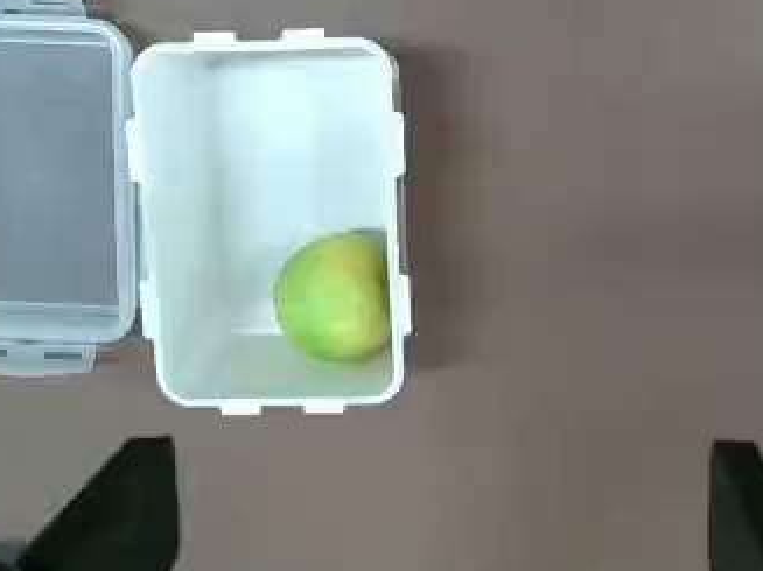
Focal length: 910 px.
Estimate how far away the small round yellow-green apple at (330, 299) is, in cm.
58.5
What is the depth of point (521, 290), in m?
0.637
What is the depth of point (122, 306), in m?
0.629
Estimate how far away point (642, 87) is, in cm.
61.6
